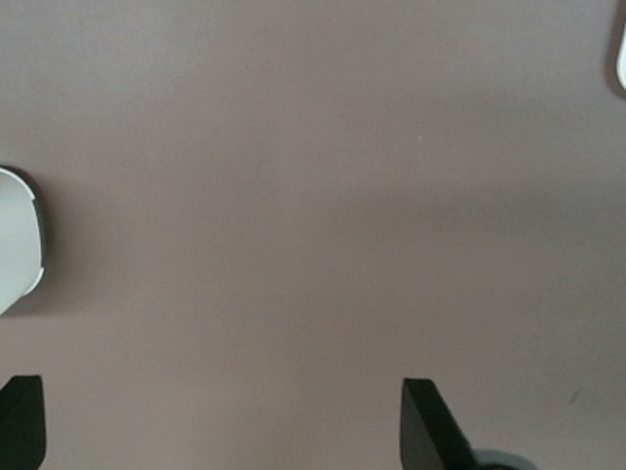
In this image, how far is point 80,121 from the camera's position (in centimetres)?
55.6

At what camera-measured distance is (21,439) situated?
137 mm

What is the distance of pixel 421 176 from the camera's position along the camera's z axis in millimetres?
587

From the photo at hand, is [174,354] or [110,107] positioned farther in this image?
[174,354]

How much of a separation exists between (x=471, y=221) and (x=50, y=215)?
412mm

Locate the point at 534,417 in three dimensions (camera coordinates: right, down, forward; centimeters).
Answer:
(22.7, 18.7, 66.4)

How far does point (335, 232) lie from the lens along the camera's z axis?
599mm

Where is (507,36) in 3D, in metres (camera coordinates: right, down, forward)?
(0.177, -0.181, 0.555)

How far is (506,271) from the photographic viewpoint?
61.8cm

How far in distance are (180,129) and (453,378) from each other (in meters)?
0.373

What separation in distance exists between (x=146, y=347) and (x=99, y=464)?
0.151 m

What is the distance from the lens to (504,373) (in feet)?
2.129

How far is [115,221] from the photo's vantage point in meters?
0.585

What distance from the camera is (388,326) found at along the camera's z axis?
629 mm

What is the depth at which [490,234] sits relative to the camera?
0.607 meters

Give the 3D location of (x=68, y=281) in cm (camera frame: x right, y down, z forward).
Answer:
(-24.8, 4.7, 60.0)

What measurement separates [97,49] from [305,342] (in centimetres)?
35.2

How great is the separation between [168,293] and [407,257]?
241mm

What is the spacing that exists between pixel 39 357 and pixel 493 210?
48.4 cm

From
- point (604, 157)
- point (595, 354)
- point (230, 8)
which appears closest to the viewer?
point (230, 8)

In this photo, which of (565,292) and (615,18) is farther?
(565,292)

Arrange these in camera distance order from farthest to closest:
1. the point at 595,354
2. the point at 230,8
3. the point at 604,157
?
1. the point at 595,354
2. the point at 604,157
3. the point at 230,8

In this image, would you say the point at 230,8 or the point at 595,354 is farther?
the point at 595,354
